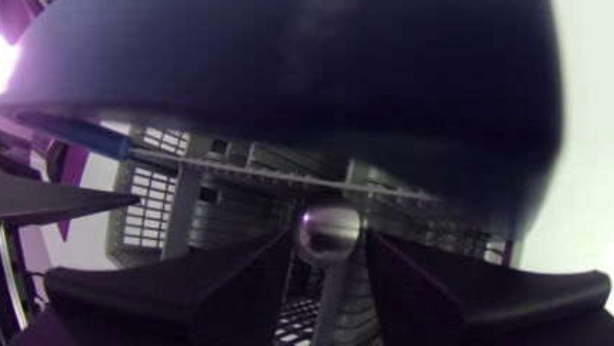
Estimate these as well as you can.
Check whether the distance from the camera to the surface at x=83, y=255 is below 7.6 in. no
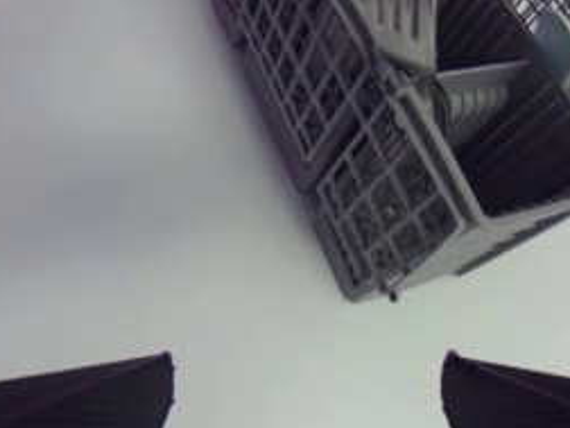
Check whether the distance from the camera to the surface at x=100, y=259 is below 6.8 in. no
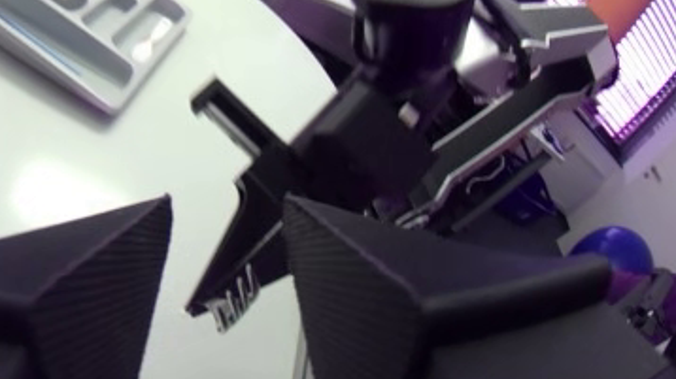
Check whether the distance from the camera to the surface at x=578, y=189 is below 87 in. no
